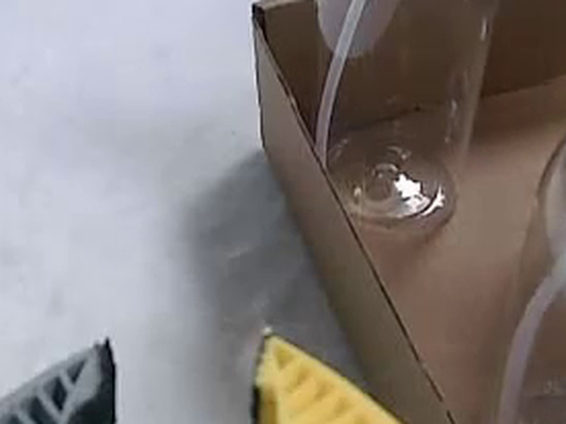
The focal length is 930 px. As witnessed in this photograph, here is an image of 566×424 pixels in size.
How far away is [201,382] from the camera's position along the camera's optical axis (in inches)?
9.79

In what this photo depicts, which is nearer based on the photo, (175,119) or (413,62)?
(413,62)

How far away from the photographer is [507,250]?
280 mm

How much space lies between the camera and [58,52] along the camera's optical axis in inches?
12.52

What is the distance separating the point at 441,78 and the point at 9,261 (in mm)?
132

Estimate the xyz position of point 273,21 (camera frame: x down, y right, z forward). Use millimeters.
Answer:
(-52, -2, 252)

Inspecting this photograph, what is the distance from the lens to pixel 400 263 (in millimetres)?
271

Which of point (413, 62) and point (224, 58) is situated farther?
point (224, 58)

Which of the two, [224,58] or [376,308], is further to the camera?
[224,58]

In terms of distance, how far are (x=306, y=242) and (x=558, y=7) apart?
0.342 ft

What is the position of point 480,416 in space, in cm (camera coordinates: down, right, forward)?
(5.3, 5.0, 25.1)

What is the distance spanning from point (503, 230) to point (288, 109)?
0.264 feet

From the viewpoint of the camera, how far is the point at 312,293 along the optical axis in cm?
26.4

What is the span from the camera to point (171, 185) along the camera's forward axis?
0.286m

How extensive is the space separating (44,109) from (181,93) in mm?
46

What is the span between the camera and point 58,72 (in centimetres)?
31.2

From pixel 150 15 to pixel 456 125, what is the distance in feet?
0.428

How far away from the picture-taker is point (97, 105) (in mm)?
304

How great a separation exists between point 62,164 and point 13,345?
0.064 metres

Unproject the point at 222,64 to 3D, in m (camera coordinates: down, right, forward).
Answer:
(-0.051, -0.021, 0.318)

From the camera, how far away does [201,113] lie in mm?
304
